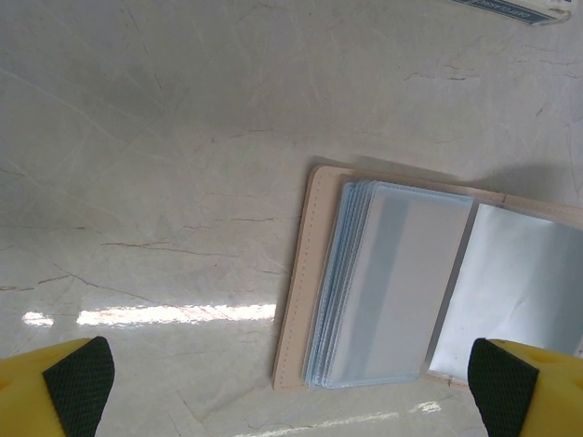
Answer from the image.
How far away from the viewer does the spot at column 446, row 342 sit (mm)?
Estimated at 186 millimeters.

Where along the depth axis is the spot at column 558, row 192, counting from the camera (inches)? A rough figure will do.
8 inches, roughly.

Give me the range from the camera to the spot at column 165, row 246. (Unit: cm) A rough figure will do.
The depth is 13 centimeters.

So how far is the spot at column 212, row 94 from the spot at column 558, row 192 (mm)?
Around 195 millimeters, point to point.

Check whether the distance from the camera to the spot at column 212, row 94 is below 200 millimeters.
yes

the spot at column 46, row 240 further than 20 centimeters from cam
no

